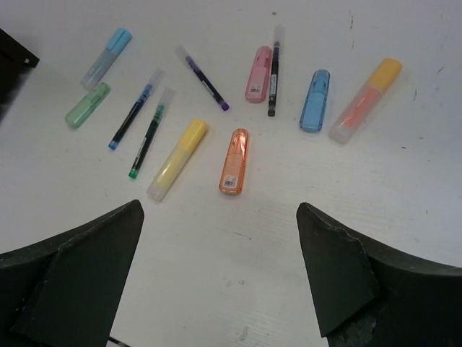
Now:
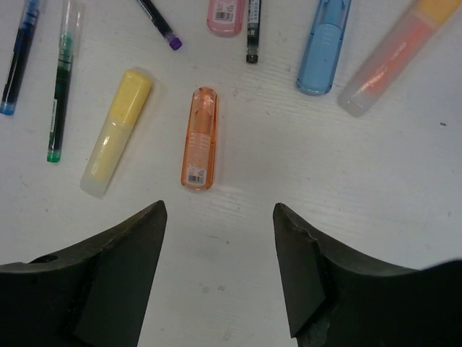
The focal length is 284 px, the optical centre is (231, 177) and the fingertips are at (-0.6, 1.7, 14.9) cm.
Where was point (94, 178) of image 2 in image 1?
[159, 185]
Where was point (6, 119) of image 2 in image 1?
[110, 151]
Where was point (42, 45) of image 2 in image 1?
[146, 112]
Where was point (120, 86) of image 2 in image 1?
[188, 127]
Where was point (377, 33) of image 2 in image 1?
[348, 98]
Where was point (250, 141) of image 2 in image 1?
[269, 162]
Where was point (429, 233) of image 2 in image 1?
[414, 228]
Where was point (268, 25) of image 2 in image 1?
[281, 96]
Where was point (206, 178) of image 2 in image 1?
[237, 183]
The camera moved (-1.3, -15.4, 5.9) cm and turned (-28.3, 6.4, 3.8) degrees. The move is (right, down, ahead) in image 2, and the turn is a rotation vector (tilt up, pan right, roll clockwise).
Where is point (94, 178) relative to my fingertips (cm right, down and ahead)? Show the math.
In image 1: (159, 185)
Lens distortion: small
Without the rotation = (159, 185) rotated by (28.3, -6.4, -3.8) degrees = (108, 39)
Shift in y = 39 − 178 = -139 px
Pixels from centre = 39 − 177 = -138 px
Depth = (focal length × move down − pixels from centre × move ahead) / shift = (284 × (-15.4) − (-138) × 5.9) / (-139) = (-4373.6 − (-814.2)) / (-139) = -3559.4 / (-139) = 25.6 cm
Right of the camera = (x − centre x) × depth / focal length = (94 − 231) × 25.6 / 284 = -12.3 cm
Down from the camera = (y − centre y) × depth / focal length = (178 − 177) × 25.6 / 284 = 0.1 cm
Offset = (right, down, depth) − fingertips = (-12.3, 0.1, 25.6) − (-0.6, 1.7, 14.9) = (-11.7, -1.6, 10.7) cm
Between the fingers? no
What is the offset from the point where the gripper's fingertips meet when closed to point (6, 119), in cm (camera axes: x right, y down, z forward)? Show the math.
In image 1: (110, 151)
Lens distortion: small
Without the rotation = (110, 151) rotated by (28.3, -6.4, -3.8) degrees = (34, -6)
Shift in y = -6 − 119 = -125 px
Pixels from centre = -6 − 177 = -183 px
Depth = (focal length × move down − pixels from centre × move ahead) / shift = (284 × (-15.4) − (-183) × 5.9) / (-125) = (-4373.6 − (-1079.7)) / (-125) = -3293.9 / (-125) = 26.4 cm
Right of the camera ≈ -21.3 cm
Down from the camera ≈ -5.5 cm
Offset = (right, down, depth) − fingertips = (-21.3, -5.5, 26.4) − (-0.6, 1.7, 14.9) = (-20.7, -7.2, 11.5) cm
Between the fingers? no
